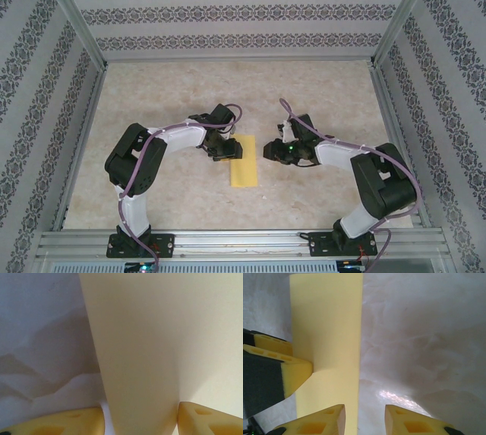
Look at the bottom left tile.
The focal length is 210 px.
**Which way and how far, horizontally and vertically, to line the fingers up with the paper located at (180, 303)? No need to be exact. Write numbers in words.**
Right one inch; up two inches.

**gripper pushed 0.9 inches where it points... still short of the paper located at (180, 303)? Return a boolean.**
False

